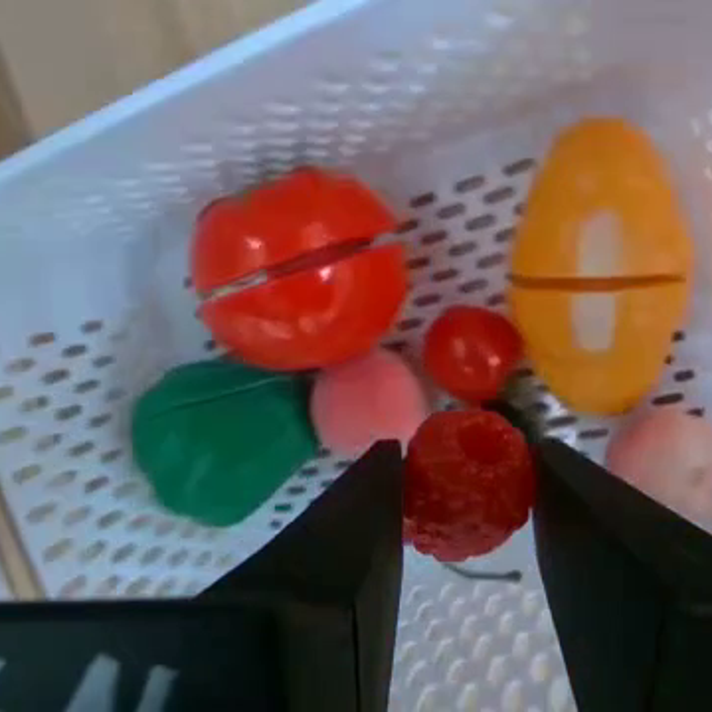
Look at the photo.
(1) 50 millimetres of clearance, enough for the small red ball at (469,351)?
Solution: yes
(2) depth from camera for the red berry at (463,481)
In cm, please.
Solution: 9.6 centimetres
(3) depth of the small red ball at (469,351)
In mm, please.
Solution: 169 millimetres
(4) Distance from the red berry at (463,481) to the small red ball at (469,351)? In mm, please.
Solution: 77 millimetres
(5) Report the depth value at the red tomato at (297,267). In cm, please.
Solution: 15.0 centimetres
